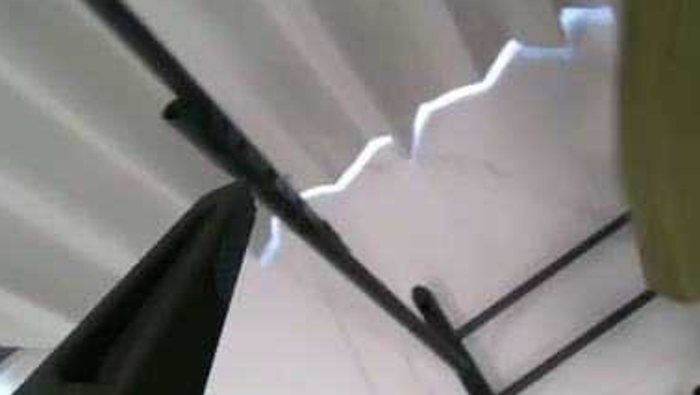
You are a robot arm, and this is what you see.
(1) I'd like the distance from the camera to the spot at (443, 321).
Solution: Approximately 1.107 meters
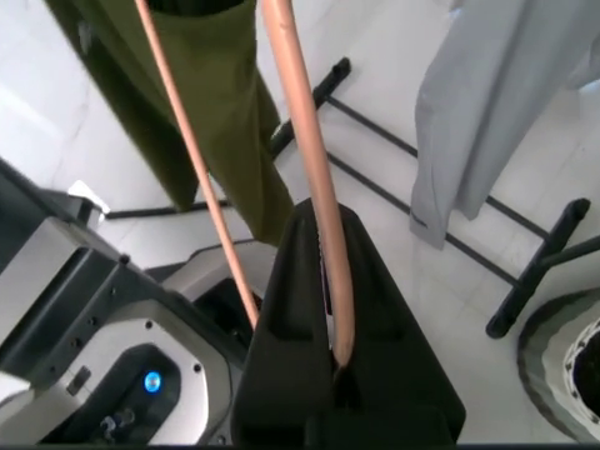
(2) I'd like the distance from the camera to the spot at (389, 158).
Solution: Approximately 1.108 meters
